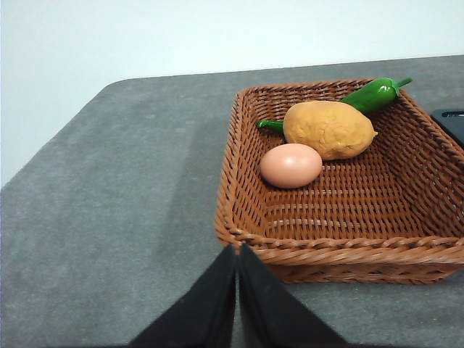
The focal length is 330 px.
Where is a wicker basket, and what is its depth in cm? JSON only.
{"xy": [320, 254], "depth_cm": 19.1}
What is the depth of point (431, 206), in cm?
27.2
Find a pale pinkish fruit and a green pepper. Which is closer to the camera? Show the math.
Pale pinkish fruit: pixel (290, 165), depth ≈ 30.5 cm
Green pepper: pixel (375, 93), depth ≈ 36.7 cm
Compare the depths: 30.5 < 36.7
Answer: pale pinkish fruit
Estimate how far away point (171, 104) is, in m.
0.578
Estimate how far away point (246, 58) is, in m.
0.697
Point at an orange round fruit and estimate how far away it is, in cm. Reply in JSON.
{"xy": [330, 130], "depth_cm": 32.5}
